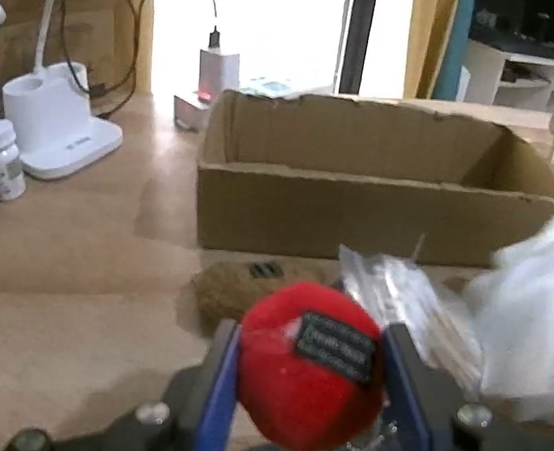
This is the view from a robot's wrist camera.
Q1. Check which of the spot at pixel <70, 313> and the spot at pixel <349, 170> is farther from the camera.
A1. the spot at pixel <349, 170>

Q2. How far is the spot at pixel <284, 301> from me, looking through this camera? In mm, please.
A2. ~116 mm

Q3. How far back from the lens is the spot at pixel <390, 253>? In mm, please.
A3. ~274 mm

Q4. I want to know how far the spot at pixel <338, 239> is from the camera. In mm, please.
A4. ~266 mm

